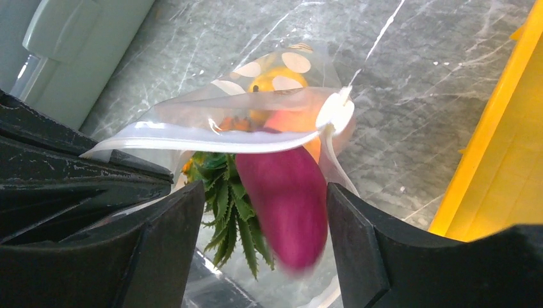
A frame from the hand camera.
The gripper needs to line up with the yellow tray at (492, 200); what side-to-side move does that take? A rough figure will do.
0.23 m to the right or so.
Along the gripper's pointing direction, would the yellow tray at (492, 200) lie beyond a 0.03 m advance? True or false?
True.
